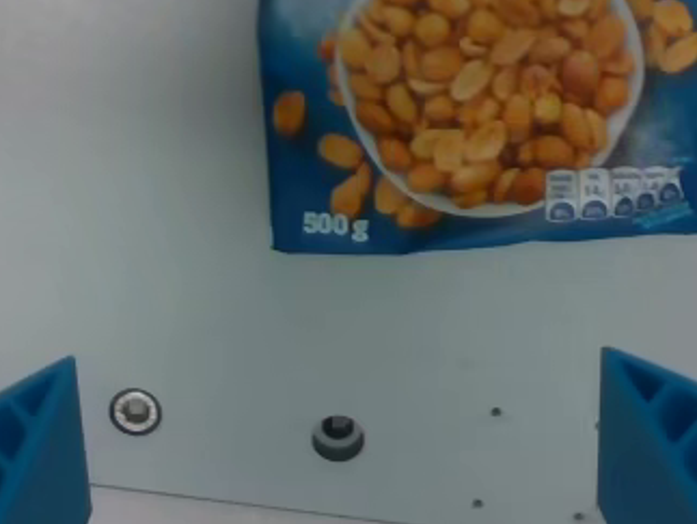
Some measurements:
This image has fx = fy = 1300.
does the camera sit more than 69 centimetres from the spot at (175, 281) No.
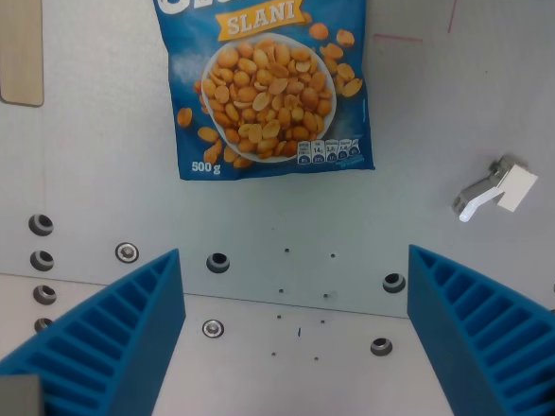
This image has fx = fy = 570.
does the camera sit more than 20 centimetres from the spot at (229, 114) Yes.
